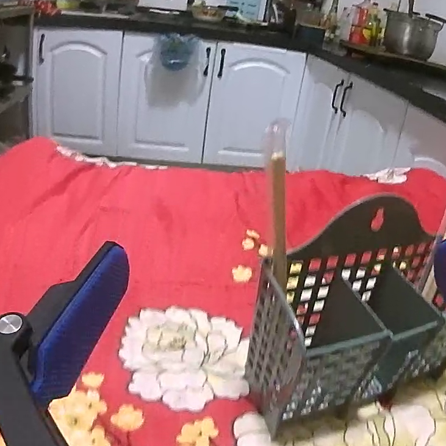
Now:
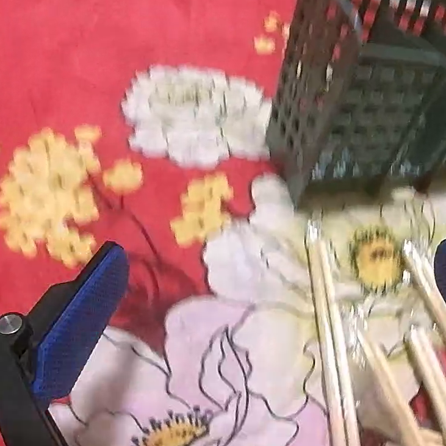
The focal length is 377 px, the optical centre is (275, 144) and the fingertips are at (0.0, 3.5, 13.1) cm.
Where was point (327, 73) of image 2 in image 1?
[287, 346]
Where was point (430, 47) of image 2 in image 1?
[375, 320]
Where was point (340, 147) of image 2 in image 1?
[309, 388]
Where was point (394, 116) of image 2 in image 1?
[348, 373]
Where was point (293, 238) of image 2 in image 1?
out of view
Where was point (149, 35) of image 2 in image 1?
[137, 264]
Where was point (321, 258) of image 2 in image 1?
out of view
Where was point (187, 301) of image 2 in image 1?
out of view
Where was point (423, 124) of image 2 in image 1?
[378, 366]
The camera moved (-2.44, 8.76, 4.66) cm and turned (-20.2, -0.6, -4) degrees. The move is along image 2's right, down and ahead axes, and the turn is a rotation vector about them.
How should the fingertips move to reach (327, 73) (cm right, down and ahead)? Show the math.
Same point in image 1: (287, 346)
Lens distortion: too large to triangulate
Depth ≈ 18.6 cm
Right of the camera = (x − centre x) × depth / focal length = (327 − 275) × 18.6 / 377 = 2.6 cm
Down from the camera = (y − centre y) × depth / focal length = (73 − 144) × 18.6 / 377 = -3.5 cm
Offset = (right, down, depth) − fingertips = (2.6, -3.5, 18.6) − (0.0, 3.5, 13.1) = (2.6, -7.0, 5.5) cm
Between the fingers? no
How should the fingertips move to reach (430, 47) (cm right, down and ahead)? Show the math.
Same point in image 1: (375, 320)
Lens distortion: too large to triangulate
Depth ≈ 19.8 cm
Right of the camera ≈ 8.8 cm
Down from the camera ≈ -5.6 cm
Offset = (right, down, depth) − fingertips = (8.8, -5.6, 19.8) − (0.0, 3.5, 13.1) = (8.8, -9.1, 6.7) cm
Between the fingers? no
